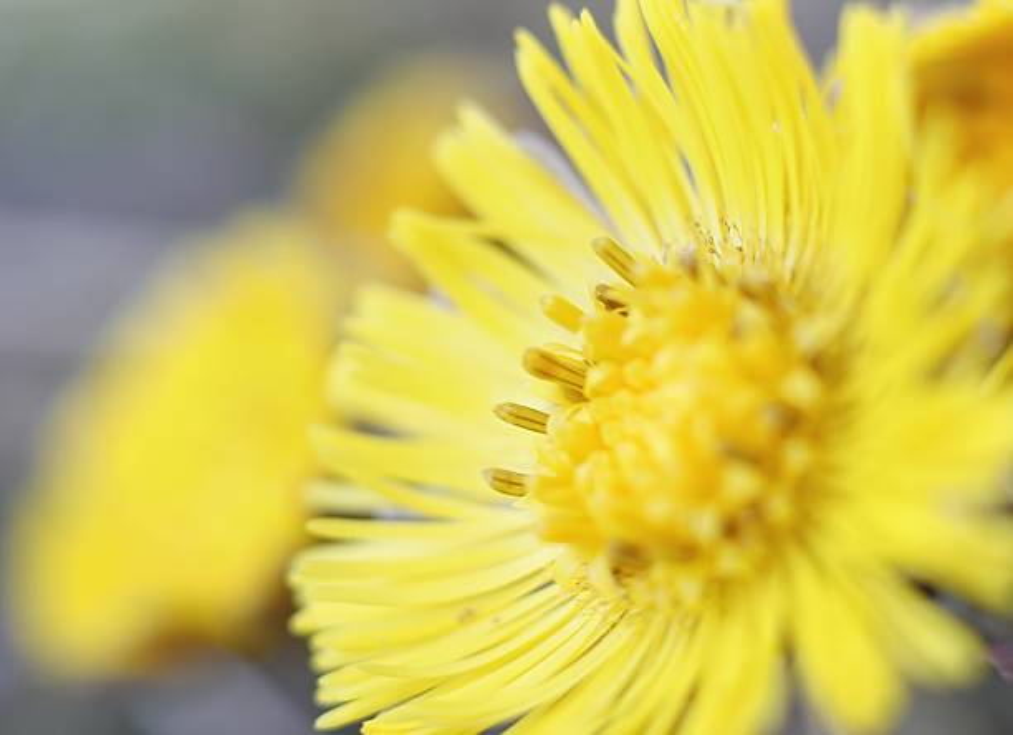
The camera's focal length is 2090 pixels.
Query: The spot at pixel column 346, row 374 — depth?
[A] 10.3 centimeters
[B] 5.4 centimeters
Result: B
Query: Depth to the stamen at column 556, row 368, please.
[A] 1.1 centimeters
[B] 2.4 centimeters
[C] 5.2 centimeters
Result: C
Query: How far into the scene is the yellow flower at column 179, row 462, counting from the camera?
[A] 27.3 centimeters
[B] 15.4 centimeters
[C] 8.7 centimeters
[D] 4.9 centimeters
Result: C
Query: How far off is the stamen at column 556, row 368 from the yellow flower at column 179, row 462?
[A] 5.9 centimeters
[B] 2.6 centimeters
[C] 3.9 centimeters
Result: C
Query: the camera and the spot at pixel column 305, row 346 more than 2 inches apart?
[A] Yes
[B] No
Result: A
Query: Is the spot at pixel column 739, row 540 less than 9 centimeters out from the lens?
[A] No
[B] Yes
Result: B
